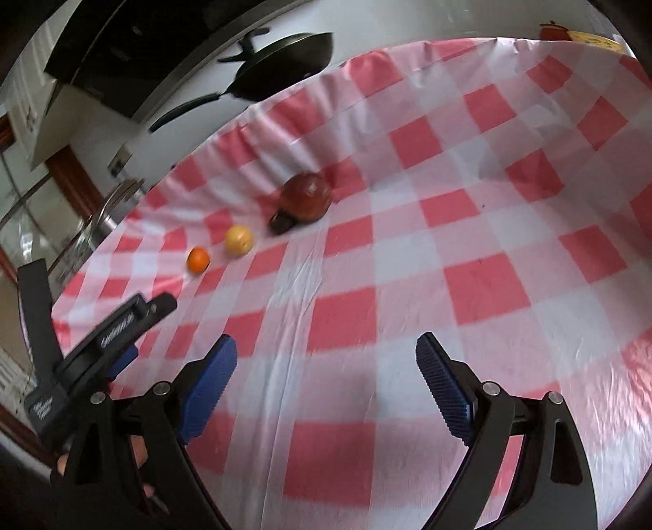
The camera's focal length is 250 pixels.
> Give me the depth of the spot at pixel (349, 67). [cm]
22.2 centimeters
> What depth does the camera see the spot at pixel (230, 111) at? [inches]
30.8 inches
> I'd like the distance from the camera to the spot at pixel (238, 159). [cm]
32.1 centimeters
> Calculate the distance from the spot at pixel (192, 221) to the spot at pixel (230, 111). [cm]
65.6 centimeters
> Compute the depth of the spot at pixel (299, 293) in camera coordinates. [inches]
9.7 inches
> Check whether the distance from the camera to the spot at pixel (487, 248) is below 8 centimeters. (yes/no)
no
